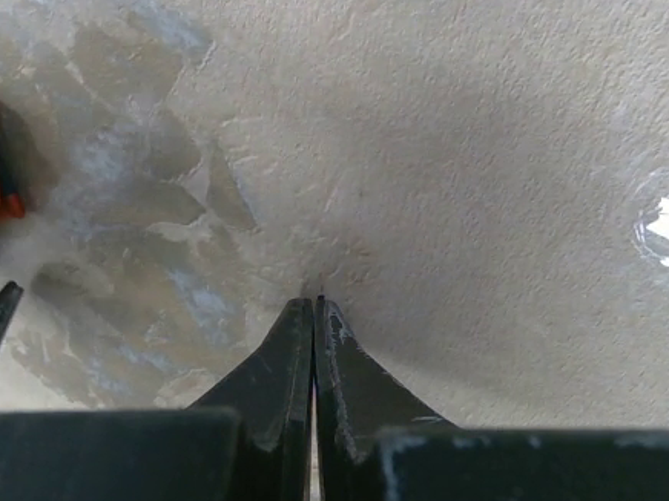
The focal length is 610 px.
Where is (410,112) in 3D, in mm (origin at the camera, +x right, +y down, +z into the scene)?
(15, -28, 124)

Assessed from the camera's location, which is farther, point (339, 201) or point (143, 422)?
point (339, 201)

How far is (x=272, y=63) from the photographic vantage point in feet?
0.42

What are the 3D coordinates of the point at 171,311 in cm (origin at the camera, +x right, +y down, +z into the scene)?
(-4.7, 1.8, 17.3)

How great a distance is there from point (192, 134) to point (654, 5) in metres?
0.10

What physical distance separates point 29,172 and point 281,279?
0.08 meters

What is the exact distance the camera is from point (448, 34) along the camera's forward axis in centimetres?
11.4

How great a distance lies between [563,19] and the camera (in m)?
0.11

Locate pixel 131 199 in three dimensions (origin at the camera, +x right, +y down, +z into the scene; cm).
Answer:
(-5.4, -1.3, 15.9)

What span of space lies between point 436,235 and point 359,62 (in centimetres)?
4.1

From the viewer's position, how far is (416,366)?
152 mm

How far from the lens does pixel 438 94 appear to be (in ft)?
0.39

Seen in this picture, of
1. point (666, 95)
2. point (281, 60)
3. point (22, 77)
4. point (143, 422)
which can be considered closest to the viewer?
point (143, 422)

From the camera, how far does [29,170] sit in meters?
0.17

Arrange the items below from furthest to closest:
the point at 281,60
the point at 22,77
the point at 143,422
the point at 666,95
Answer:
1. the point at 22,77
2. the point at 281,60
3. the point at 666,95
4. the point at 143,422

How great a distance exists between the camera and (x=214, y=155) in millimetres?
144

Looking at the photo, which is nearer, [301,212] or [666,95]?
[666,95]

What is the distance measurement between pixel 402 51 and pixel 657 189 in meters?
0.06

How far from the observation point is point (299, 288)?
0.15 meters

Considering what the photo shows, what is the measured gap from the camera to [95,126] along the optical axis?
0.15 meters

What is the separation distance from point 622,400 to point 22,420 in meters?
0.14

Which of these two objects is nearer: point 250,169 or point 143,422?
point 143,422

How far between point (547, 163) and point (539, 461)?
0.316ft
